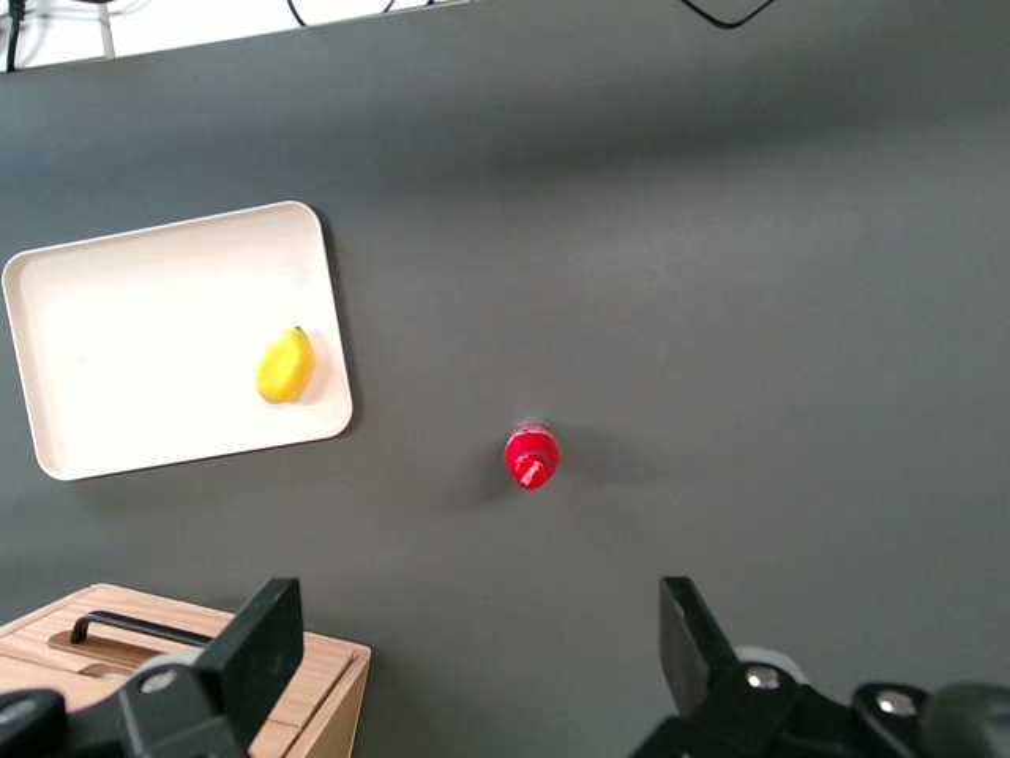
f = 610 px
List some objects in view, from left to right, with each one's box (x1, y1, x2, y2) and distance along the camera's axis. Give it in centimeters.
wooden box: [0, 584, 371, 758], 55.0 cm
beige tray: [3, 202, 352, 480], 68.2 cm
yellow fruit: [256, 327, 316, 404], 64.3 cm
red bottle: [503, 420, 560, 490], 57.6 cm

